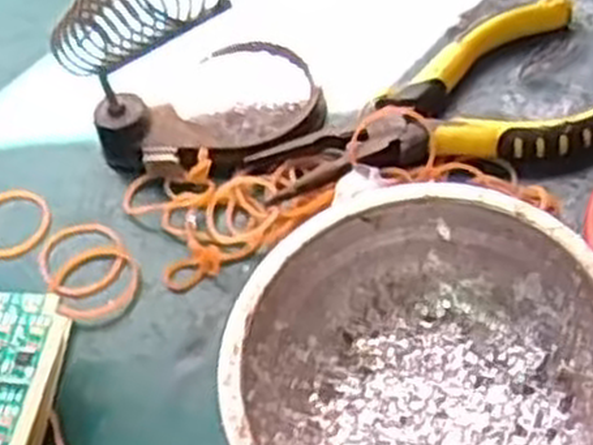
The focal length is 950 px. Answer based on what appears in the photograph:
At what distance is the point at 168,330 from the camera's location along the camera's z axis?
36.2 cm

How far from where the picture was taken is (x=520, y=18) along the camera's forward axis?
407 millimetres

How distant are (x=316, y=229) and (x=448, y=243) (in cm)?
4.8

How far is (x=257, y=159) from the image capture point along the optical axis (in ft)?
1.284

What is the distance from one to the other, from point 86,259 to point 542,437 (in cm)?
19.0

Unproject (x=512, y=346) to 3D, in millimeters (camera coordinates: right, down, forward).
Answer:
(76, 44, 325)

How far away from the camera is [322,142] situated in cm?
38.9

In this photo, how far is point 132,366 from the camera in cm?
35.5

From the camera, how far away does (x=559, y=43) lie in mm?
412

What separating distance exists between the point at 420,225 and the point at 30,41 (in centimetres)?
23.1

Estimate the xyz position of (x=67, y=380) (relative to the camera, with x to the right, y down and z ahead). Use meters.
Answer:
(-0.081, 0.058, 0.357)

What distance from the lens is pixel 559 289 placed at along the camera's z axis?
31.1 cm

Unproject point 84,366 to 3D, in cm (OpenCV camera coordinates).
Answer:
(-7.6, 5.3, 35.8)

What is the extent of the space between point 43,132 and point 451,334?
20.3cm

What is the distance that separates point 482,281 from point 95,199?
0.544ft

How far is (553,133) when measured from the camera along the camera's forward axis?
36.7 centimetres

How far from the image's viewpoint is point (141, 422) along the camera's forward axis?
1.117 ft
